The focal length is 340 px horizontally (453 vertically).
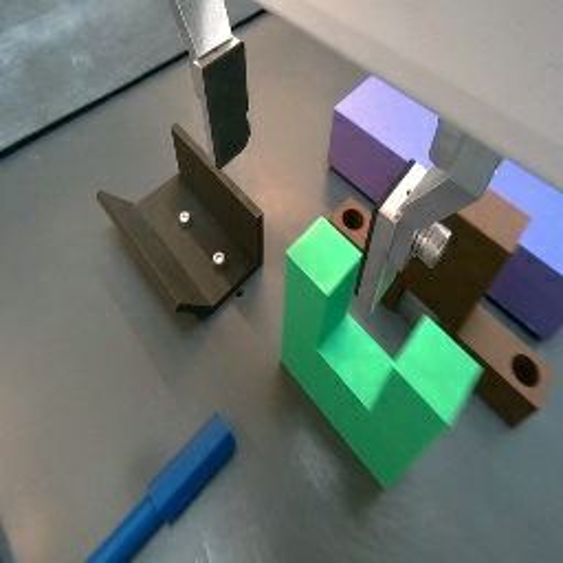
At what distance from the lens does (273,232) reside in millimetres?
325

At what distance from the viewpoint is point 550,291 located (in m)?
0.25

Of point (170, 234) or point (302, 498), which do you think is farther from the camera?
point (170, 234)

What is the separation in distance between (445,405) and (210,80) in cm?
13.9

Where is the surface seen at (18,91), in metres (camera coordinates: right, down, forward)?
(-0.277, -0.154, 0.367)

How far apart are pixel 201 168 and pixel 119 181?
0.11 m

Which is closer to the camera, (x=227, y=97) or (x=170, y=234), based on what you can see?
(x=227, y=97)

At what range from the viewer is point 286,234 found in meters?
0.32

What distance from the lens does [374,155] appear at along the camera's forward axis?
1.030 feet

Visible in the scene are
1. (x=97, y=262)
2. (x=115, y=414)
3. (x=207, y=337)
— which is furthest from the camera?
(x=97, y=262)

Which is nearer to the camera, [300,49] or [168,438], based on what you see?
[168,438]

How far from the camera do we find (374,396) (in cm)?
19.9

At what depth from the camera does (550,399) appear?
0.843 feet

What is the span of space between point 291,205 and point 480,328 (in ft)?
0.60

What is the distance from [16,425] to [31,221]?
155mm

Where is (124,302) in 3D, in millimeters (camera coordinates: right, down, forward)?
(-127, 13, 287)

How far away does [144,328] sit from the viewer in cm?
27.7

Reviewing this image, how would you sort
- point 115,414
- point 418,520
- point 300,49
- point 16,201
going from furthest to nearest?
point 300,49 → point 16,201 → point 115,414 → point 418,520

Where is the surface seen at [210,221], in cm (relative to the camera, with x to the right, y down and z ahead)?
(-6.1, -4.2, 32.0)

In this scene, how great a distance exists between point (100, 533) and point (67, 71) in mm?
370

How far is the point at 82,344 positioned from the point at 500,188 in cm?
35.0

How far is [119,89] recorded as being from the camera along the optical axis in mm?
424

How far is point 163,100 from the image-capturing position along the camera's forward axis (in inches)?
16.33
